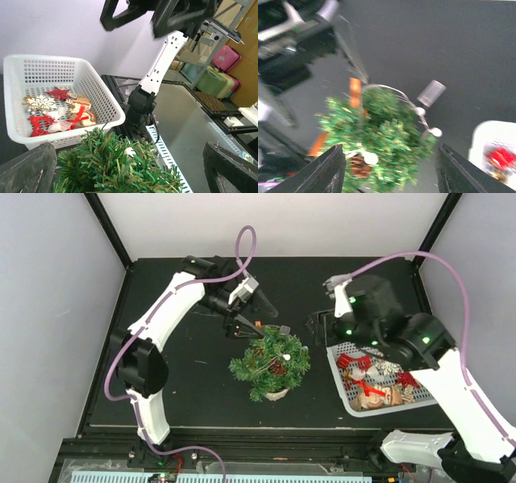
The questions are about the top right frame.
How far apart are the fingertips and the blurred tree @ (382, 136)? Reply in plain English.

The straight-line distance between the gripper tips and the blurred tree @ (382, 136) is 12.0 cm.

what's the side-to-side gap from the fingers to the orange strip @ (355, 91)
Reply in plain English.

The horizontal offset in the image from the tool tip to the orange strip @ (355, 91) is 5.1 cm to the left.

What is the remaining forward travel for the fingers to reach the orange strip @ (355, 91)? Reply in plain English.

Counting only the direction the gripper points, the orange strip @ (355, 91) is ahead of the jaw tips by 14.8 cm.

